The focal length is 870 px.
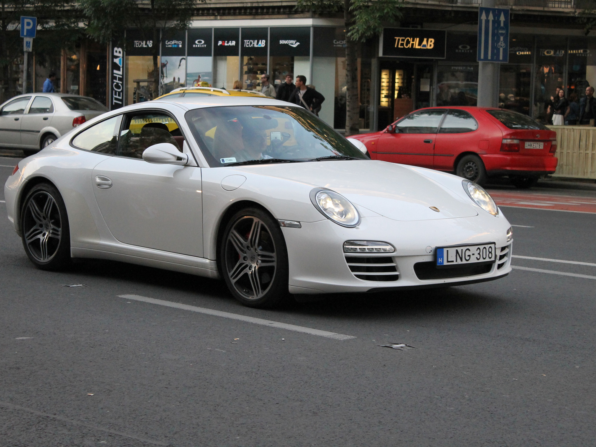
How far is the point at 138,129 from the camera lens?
6.84m

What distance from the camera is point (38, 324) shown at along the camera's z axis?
542 centimetres

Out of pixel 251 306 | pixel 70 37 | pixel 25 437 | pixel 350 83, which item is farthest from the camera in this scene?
pixel 70 37

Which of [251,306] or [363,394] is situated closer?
[363,394]

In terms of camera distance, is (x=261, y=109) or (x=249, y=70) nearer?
(x=261, y=109)

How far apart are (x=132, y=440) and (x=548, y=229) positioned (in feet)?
25.8

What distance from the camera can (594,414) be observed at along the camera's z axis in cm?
387

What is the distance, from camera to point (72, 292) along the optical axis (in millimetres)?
6428

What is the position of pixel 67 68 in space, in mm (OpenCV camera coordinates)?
(-9032, -6049, 34082)

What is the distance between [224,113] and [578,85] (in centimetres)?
2704

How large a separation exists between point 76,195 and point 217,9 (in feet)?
79.8

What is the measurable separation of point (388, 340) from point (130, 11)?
21.2 meters

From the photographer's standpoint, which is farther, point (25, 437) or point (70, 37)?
point (70, 37)

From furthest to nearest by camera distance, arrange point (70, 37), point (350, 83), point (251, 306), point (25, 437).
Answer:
point (70, 37) > point (350, 83) > point (251, 306) > point (25, 437)

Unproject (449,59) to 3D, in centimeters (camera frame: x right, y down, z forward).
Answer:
(512, -556, 2969)

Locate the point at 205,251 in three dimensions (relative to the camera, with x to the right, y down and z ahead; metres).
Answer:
(-0.64, 0.19, 6.06)

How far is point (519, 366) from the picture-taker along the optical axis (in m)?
4.60

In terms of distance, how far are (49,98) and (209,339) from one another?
57.4 feet

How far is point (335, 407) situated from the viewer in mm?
3896

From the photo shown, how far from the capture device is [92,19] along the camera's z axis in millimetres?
25052

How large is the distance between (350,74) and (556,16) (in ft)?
35.7

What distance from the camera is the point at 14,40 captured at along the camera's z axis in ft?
87.7

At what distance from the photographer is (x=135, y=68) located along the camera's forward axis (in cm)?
3210
